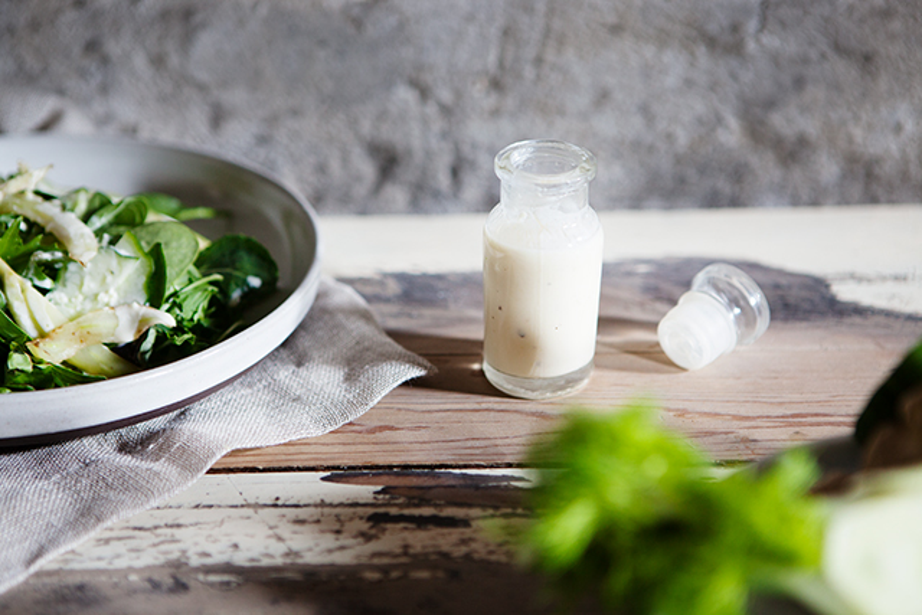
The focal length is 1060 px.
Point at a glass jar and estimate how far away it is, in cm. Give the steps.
Position in the image: (540, 270)
Edge pixels: (538, 396), (546, 140)
Apparent size = √((546 - 538)² + (396 - 140)²) = 256 px
Actual size ≈ 10.2 cm
Depth = focal length · actual size / apparent size = 1060 · 10.2 / 256 = 42.2 cm
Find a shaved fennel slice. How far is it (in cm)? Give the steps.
Position in the image: (98, 330)
Edge pixels: (29, 350), (169, 314)
Apparent size = √((169 - 29)² + (350 - 314)²) = 145 px
Actual size ≈ 5.6 cm
Depth = focal length · actual size / apparent size = 1060 · 5.6 / 145 = 40.9 cm
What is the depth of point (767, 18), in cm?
60.5
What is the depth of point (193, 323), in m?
0.444
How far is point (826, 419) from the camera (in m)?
0.427
